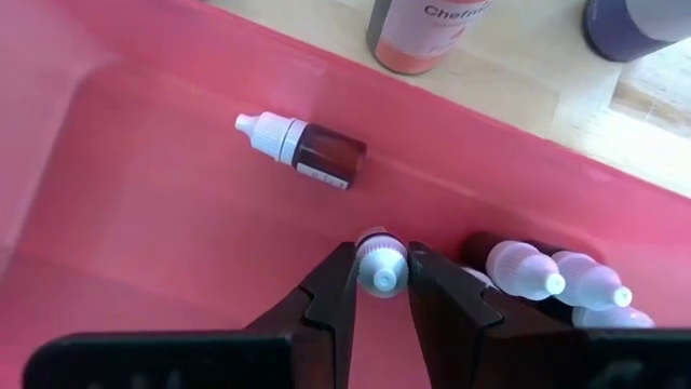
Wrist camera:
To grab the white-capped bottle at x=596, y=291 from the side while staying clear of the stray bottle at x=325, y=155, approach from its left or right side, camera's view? right
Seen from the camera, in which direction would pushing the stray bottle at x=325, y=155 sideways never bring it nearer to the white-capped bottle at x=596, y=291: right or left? left
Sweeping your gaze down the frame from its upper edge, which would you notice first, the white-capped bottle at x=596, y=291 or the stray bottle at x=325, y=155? the stray bottle
